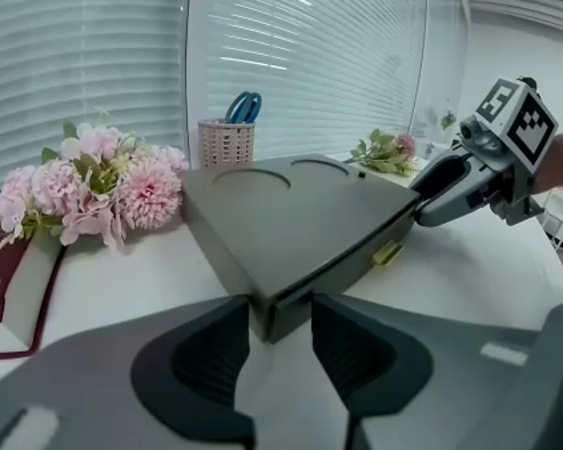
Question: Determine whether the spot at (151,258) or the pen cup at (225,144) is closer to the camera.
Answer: The spot at (151,258)

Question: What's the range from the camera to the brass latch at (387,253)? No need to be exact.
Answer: Roughly 19 centimetres

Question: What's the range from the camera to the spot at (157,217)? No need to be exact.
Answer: Roughly 16 centimetres

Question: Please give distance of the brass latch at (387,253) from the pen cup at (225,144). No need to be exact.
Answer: Roughly 24 centimetres

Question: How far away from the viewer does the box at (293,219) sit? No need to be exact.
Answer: Roughly 15 centimetres

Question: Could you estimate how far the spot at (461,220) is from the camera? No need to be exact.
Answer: Roughly 29 centimetres

